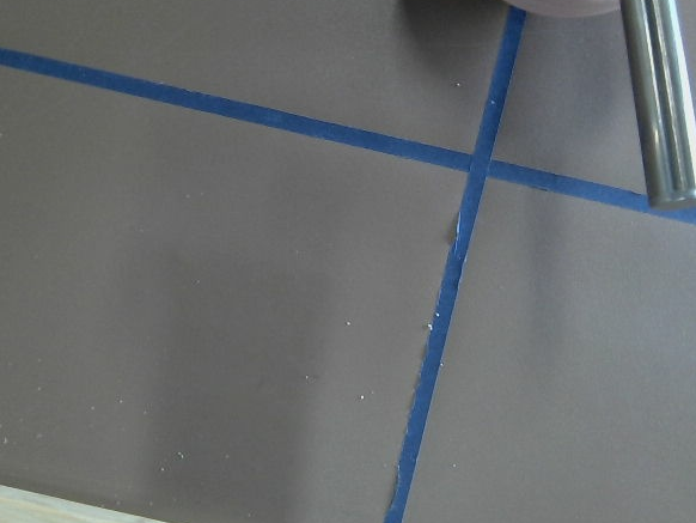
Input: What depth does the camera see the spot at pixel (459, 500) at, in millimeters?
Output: Somewhere near 319 mm.
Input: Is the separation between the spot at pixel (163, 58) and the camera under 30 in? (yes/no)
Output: yes
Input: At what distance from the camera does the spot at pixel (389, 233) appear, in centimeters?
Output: Roughly 32 cm.
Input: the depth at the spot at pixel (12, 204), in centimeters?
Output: About 32 cm.
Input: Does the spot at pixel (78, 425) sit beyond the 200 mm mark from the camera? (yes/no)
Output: yes
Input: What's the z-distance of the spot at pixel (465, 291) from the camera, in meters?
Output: About 0.32 m from the camera.
